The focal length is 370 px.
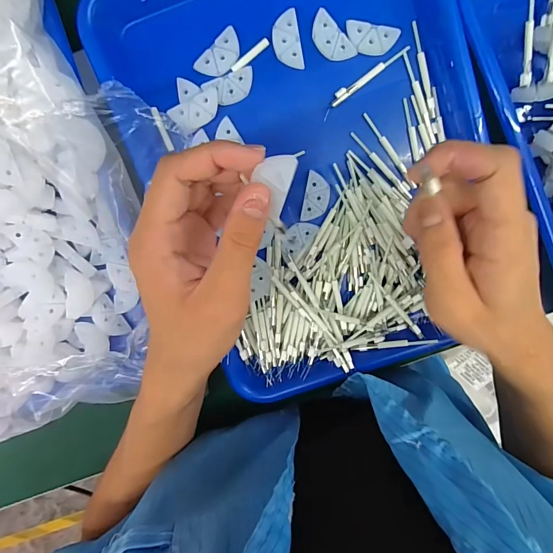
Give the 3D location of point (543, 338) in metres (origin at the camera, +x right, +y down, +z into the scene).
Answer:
(0.164, 0.038, 0.218)

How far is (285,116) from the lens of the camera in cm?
27.7

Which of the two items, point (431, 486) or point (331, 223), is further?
point (331, 223)

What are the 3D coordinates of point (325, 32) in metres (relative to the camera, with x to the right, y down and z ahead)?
(0.036, -0.179, 0.256)

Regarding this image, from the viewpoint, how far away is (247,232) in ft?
0.59

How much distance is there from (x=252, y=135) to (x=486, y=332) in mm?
212

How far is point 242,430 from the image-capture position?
302 millimetres

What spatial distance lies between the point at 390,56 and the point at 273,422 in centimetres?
30.1

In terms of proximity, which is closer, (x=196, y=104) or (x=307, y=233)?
(x=196, y=104)

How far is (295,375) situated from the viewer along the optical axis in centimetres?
31.3

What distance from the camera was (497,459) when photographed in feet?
0.74

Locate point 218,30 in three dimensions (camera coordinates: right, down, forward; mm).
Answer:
(-43, -183, 264)

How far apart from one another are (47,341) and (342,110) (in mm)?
297

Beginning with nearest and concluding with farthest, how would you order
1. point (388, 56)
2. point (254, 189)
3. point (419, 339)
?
1. point (254, 189)
2. point (388, 56)
3. point (419, 339)

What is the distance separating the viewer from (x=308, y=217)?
0.29 metres

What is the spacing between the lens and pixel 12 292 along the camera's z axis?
30.1 centimetres

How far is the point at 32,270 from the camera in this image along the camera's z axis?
290 mm

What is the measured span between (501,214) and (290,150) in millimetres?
165

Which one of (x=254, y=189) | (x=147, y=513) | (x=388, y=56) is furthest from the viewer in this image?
(x=388, y=56)

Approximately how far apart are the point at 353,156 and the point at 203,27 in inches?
5.80

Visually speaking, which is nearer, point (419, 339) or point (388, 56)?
point (388, 56)

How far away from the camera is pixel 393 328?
310mm

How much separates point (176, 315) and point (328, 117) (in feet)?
0.62
